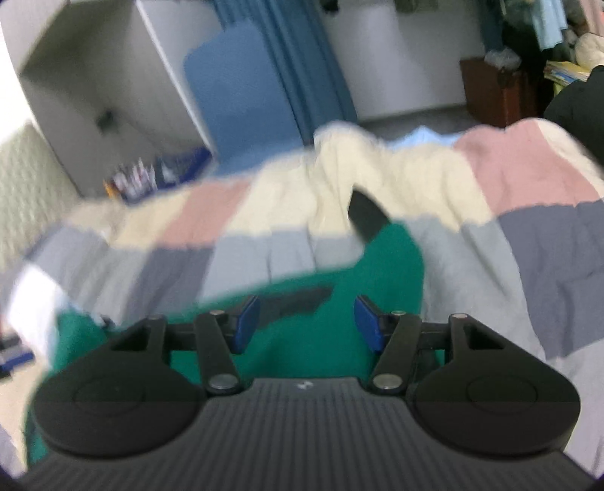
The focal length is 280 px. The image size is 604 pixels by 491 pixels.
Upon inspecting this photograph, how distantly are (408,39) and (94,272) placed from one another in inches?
87.13

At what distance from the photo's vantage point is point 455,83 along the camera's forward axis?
5.644 feet

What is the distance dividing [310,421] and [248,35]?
119.4 cm

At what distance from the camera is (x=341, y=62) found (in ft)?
5.784

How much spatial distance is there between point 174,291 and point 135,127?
1.132 metres

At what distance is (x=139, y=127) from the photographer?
1.099 m

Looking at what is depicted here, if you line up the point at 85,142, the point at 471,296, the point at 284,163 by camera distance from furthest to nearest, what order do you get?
the point at 85,142, the point at 284,163, the point at 471,296

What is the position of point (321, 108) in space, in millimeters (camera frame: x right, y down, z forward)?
(106, -873, 1782)

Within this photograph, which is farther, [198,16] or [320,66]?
[320,66]

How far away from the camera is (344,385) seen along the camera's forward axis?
0.056m

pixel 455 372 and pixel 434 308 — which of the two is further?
pixel 434 308

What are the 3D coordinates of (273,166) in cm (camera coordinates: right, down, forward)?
(-6.3, -13.2, 51.9)

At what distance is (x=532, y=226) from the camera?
241 millimetres

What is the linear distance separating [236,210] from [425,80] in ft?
6.566

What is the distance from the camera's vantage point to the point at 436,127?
171.8 cm

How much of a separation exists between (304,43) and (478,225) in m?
1.807

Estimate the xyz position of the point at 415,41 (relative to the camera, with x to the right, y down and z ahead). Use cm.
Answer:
(80.1, -141.2, 155.6)

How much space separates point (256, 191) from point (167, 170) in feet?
2.662

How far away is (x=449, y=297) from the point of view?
0.211 m

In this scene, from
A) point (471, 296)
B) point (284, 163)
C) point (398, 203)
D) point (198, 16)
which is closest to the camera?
point (471, 296)

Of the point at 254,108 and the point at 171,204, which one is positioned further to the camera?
the point at 254,108

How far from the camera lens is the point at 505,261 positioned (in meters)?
0.227

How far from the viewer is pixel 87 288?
458 millimetres
